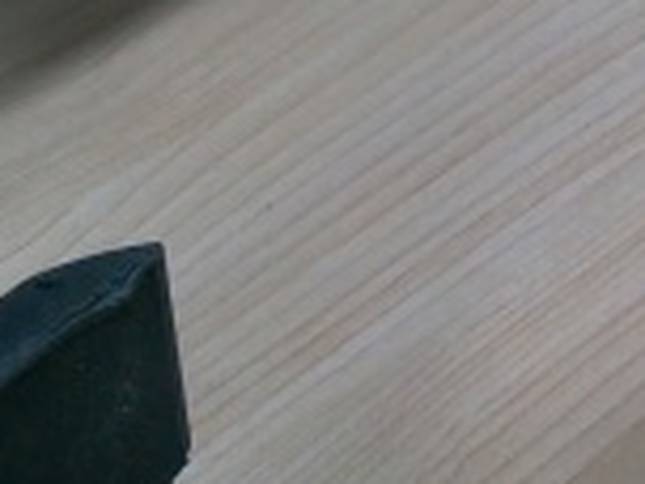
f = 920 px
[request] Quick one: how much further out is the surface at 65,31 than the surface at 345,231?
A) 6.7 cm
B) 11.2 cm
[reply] B
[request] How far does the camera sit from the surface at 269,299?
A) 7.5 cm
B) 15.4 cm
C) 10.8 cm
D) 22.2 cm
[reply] D
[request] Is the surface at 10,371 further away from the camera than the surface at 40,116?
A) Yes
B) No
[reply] B
